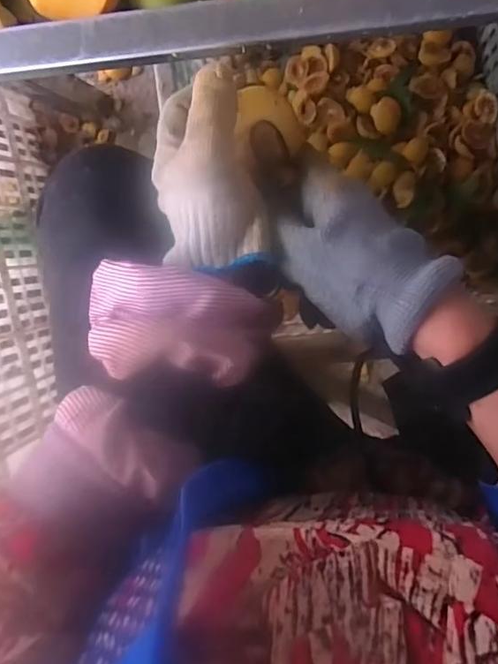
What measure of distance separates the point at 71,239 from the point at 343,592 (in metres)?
0.240

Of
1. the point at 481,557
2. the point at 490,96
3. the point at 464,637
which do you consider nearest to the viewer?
the point at 464,637

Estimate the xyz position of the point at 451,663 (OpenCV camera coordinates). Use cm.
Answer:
(6.4, 10.3, 18.3)

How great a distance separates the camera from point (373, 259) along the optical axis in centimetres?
27.1

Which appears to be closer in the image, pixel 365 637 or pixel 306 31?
pixel 365 637

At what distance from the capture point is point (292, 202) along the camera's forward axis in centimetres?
29.9

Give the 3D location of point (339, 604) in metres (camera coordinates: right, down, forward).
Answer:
(0.032, 0.094, 0.201)

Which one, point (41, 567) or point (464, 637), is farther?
point (41, 567)

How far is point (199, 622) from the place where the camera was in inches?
7.74

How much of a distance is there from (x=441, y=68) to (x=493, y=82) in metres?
0.067

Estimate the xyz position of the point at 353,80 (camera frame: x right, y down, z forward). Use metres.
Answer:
(0.133, -0.321, 0.654)

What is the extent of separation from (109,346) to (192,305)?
0.161 feet

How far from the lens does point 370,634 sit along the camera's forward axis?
0.636 ft

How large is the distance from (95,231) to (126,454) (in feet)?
0.458

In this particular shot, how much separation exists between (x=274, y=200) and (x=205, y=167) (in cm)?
4.4

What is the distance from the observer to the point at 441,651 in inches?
7.35

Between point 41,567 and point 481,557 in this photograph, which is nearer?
point 481,557

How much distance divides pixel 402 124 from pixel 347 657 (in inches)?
23.31

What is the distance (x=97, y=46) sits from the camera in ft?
0.980

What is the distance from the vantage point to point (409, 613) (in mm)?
198

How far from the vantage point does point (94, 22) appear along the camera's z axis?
0.296 m

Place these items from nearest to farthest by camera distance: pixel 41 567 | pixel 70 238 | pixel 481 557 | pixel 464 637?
pixel 464 637
pixel 481 557
pixel 41 567
pixel 70 238

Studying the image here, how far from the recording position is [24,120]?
724mm
